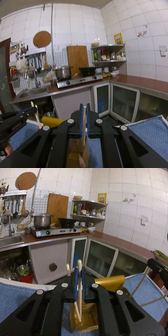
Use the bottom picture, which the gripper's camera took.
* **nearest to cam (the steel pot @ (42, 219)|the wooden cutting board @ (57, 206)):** the steel pot
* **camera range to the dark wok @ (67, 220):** 111.7 centimetres
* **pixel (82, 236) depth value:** 120.5 centimetres
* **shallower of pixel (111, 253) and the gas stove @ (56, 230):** the gas stove @ (56, 230)
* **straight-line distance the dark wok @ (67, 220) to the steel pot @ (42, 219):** 39.8 centimetres
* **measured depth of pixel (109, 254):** 112.0 centimetres
